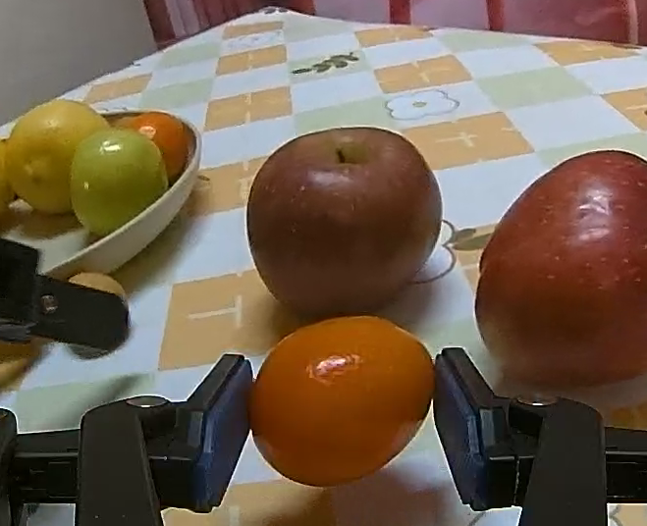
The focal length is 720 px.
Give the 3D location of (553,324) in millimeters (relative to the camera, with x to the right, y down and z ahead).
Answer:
(55, 15, 169)

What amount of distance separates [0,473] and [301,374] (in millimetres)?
65

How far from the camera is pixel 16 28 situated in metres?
1.19

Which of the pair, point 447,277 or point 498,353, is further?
point 447,277

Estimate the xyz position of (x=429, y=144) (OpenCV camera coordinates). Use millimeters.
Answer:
(52, -58, 355)

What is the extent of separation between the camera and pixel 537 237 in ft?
0.57

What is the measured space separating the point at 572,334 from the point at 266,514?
0.298ft

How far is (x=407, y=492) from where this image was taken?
0.600 feet

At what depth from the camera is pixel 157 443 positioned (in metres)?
0.10

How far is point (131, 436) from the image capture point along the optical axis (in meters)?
0.09

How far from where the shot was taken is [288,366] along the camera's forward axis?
0.451 feet

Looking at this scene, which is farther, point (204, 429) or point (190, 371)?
point (190, 371)

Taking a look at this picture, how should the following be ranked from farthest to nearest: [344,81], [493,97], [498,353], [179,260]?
[344,81] > [493,97] > [179,260] > [498,353]

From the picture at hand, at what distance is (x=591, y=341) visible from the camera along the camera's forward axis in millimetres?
167

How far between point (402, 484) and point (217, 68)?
428mm

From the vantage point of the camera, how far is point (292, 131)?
0.41m

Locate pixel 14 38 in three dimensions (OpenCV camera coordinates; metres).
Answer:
(-0.561, -0.393, 1.194)

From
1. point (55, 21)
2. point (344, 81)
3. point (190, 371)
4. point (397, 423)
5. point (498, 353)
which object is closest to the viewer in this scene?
point (397, 423)

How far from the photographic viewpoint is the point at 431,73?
1.450ft

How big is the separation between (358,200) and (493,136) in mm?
155

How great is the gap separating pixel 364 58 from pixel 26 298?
375 mm

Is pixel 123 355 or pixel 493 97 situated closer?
pixel 123 355

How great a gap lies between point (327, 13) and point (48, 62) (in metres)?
0.60
